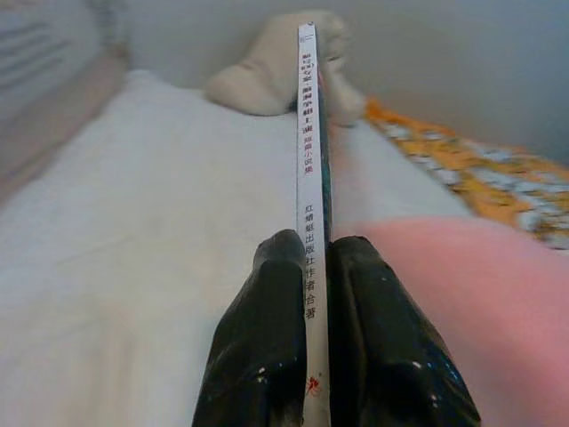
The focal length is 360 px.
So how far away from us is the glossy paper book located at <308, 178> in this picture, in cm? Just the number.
11.1
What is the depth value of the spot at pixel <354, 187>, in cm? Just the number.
75.9
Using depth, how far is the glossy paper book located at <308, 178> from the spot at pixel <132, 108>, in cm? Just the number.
85.3
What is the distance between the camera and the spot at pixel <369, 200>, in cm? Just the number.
72.0
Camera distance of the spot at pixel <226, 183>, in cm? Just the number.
63.5
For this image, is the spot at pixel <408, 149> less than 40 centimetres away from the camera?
No.
